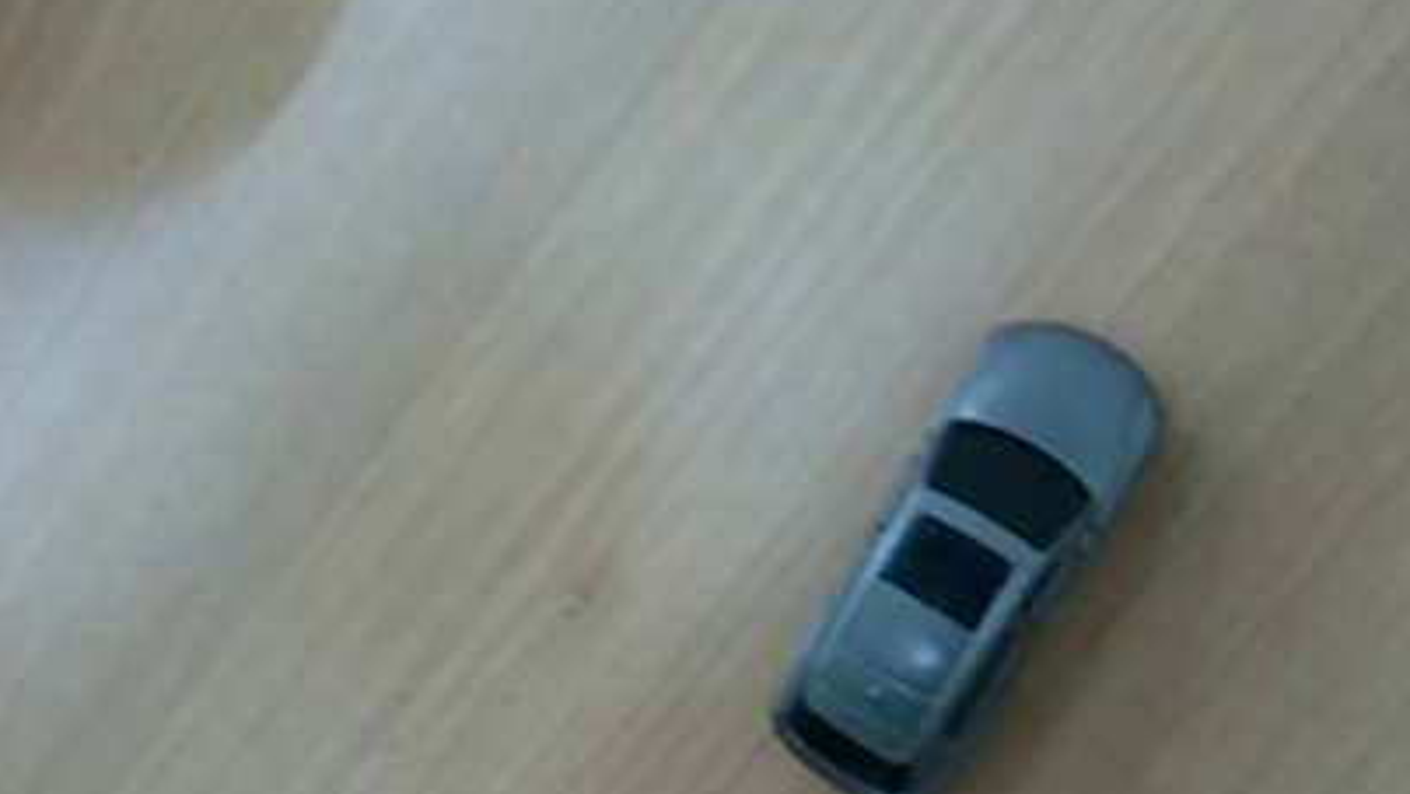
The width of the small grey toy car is 2.4 cm.
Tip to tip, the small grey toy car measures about 6.7 cm.
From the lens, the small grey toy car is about 16.7 cm away.
